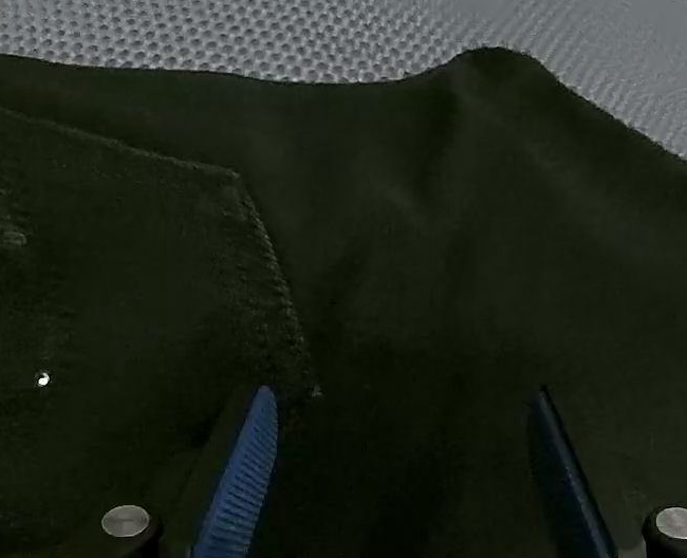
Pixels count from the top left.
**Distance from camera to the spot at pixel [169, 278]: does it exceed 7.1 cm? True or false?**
true

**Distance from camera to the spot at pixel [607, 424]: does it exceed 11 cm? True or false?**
true

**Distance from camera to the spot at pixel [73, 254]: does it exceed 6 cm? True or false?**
true

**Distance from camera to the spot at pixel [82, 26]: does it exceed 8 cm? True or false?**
true

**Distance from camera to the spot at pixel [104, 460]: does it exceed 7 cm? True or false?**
true

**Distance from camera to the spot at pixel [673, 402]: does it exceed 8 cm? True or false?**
true

